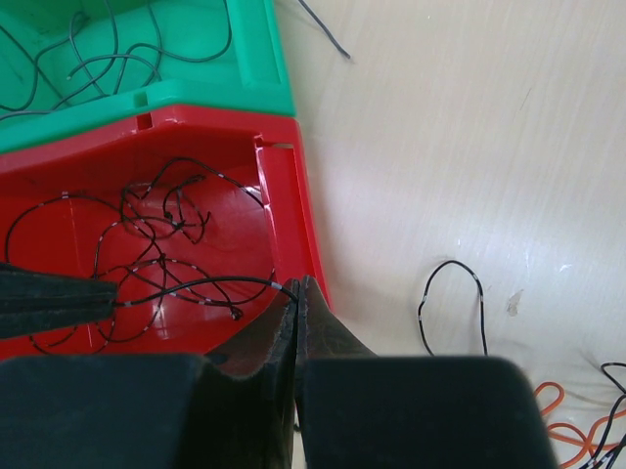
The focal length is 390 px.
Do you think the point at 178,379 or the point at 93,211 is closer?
the point at 178,379

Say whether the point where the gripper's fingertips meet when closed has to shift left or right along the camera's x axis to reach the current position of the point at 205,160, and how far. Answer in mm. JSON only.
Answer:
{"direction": "left", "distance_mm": 55}

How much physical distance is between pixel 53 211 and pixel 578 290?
311 millimetres

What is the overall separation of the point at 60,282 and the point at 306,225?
0.367 feet

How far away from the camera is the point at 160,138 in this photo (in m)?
0.175

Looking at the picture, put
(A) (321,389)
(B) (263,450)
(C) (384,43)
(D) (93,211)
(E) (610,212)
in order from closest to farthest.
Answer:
(A) (321,389) < (B) (263,450) < (E) (610,212) < (C) (384,43) < (D) (93,211)

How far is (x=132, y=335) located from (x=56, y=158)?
122 mm

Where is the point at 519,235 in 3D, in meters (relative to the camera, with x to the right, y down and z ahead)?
(0.111, -0.001, 0.208)

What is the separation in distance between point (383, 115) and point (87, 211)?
0.655 feet

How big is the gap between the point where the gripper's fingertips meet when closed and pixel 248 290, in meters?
0.092

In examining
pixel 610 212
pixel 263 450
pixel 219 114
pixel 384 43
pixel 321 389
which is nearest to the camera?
pixel 321 389

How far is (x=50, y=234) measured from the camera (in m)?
0.239

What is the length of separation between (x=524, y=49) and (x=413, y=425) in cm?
24.1

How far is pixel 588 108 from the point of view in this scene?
204 millimetres

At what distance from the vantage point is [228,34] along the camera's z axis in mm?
235

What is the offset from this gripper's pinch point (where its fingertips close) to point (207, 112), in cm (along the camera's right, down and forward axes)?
(-4.3, -7.6, 2.5)

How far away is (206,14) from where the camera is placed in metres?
0.243

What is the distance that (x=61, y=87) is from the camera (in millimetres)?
255

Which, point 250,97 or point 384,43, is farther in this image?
point 384,43

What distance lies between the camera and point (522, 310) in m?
0.207

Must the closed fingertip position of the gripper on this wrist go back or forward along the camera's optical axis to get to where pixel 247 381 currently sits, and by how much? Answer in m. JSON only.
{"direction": "back", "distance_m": 0.106}

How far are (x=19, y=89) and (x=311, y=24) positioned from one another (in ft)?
0.603

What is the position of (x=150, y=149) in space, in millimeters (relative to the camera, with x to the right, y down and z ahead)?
(-79, -42, 184)

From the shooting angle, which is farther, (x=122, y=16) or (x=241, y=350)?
(x=122, y=16)

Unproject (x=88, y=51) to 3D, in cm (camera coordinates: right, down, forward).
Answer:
(-15.3, -12.6, 25.8)

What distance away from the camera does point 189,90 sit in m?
0.169

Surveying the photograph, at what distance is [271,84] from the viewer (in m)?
0.195
